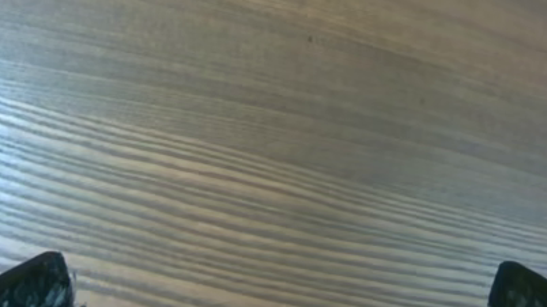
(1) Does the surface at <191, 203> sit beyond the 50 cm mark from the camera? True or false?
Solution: false
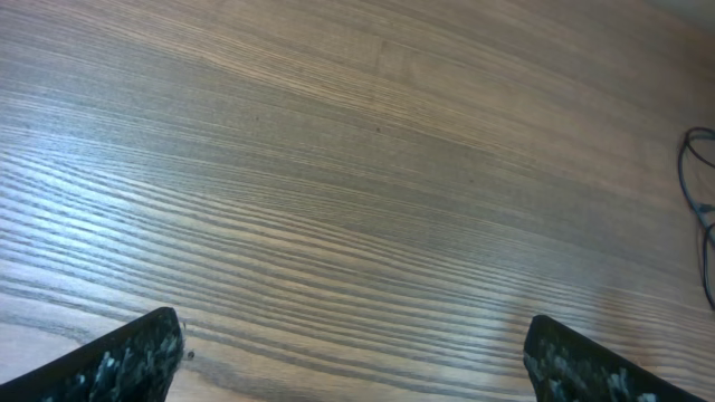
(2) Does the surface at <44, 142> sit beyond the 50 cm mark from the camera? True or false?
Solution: false
